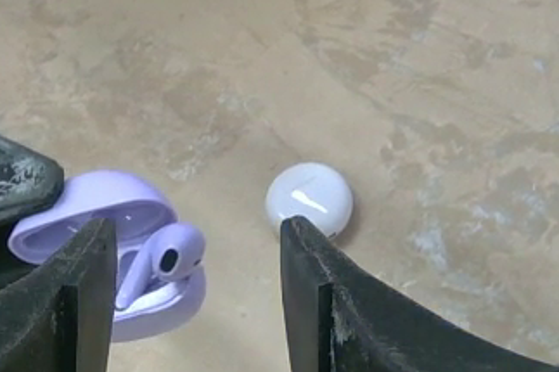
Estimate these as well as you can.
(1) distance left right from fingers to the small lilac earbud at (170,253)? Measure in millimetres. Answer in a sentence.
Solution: Seen from the wrist camera, the small lilac earbud at (170,253) is offset from the fingertips by 7 mm to the left.
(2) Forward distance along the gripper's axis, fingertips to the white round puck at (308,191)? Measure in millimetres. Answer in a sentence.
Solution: Depth-wise, along the approach, the white round puck at (308,191) lies in front of the fingers by 144 mm.
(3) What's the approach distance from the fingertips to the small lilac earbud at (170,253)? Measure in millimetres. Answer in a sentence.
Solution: Counting only the direction the gripper points, the small lilac earbud at (170,253) is ahead of the jaw tips by 6 mm.
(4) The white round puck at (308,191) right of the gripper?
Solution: Yes
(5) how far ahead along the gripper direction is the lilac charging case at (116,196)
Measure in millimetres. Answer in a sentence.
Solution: Along the gripper's pointing direction, the lilac charging case at (116,196) lies ahead of the fingertips by 23 mm.
